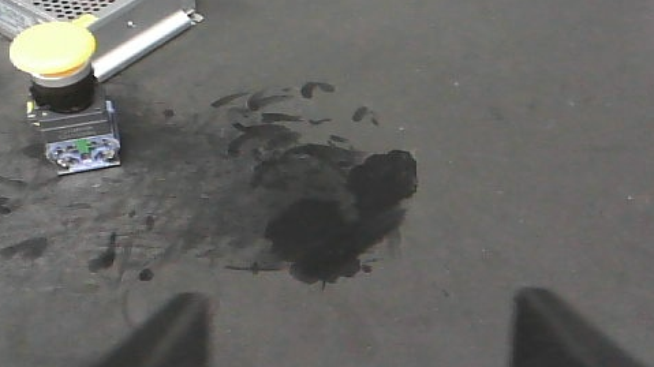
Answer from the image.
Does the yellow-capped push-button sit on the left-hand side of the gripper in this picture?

yes

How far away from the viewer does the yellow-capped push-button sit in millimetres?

around 324 millimetres

